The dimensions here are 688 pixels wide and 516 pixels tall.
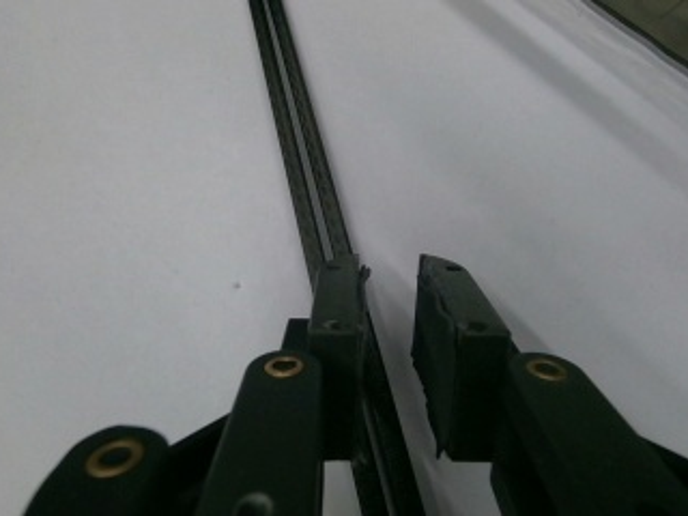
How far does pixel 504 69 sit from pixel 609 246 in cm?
6.1

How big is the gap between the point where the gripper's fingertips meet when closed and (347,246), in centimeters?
1.7

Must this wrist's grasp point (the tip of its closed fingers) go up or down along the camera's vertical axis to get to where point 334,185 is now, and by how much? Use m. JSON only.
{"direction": "up", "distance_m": 0.026}

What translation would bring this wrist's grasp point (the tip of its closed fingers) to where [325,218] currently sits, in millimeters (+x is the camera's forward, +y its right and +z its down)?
(15, -13, -17)

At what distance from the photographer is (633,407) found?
0.107 metres

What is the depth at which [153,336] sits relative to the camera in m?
0.120

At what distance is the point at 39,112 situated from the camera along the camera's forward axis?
14.7cm

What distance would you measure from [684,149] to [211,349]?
0.136m

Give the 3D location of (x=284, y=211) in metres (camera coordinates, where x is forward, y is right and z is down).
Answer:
(0.129, -0.016, -0.013)

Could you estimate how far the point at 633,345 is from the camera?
0.111m

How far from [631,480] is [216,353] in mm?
93

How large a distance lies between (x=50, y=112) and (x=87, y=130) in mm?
15

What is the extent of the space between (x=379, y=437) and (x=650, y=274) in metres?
0.080

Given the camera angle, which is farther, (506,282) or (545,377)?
(506,282)

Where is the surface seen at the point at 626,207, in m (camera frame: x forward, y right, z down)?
(0.122, 0.074, -0.013)

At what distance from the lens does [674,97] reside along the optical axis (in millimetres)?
132

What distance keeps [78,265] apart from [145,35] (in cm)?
8.0

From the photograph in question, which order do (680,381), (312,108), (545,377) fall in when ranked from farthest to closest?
(312,108)
(680,381)
(545,377)

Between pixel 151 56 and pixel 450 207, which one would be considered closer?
pixel 450 207

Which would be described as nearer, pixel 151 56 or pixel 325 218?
pixel 325 218

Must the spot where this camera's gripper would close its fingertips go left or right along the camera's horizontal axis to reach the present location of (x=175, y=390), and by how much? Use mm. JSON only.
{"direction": "left", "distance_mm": 50}

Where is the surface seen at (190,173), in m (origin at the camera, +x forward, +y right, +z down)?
(0.135, -0.045, -0.025)

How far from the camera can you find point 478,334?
7.0 cm

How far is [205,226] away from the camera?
129 millimetres

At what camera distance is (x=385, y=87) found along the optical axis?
139 mm

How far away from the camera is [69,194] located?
0.136 m

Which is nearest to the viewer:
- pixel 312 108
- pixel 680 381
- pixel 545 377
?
pixel 545 377
